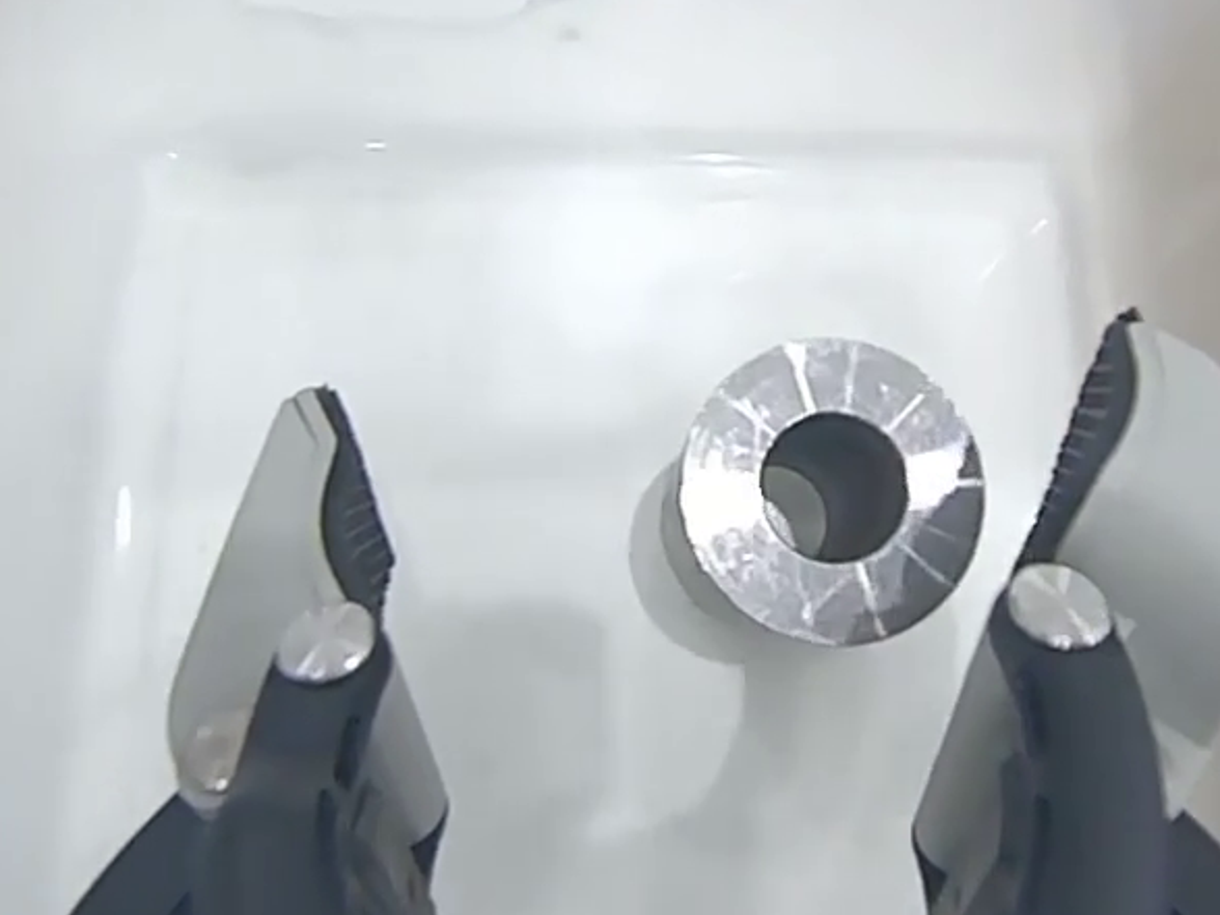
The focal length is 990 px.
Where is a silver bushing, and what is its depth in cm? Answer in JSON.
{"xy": [891, 565], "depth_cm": 11.9}
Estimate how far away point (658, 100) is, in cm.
17.0
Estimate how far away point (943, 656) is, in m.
0.17
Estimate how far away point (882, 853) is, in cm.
16.0
